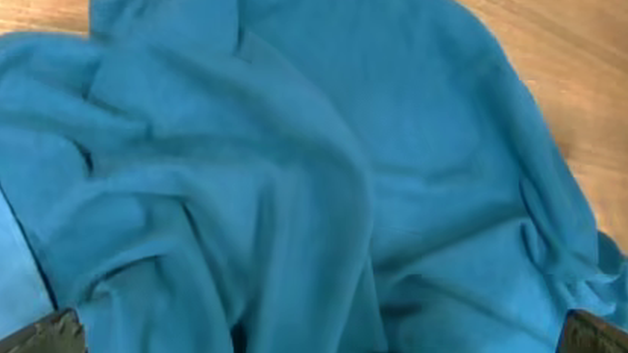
the spot at pixel (483, 55) observed depth = 392 mm.
3D distance between the spot at pixel (155, 2) and the spot at pixel (9, 350) = 249 mm.
the spot at pixel (446, 56)/the spot at pixel (9, 350) farther from lens = The spot at pixel (446, 56).
Euclidean the spot at pixel (609, 191)–the spot at pixel (383, 347) = 338 mm.
range delta the spot at pixel (609, 191) minus the spot at pixel (495, 105) = 123 mm.
sensor-to-spot at pixel (383, 347) distance = 362 mm.
the spot at pixel (155, 2) distance to camera = 284 mm.
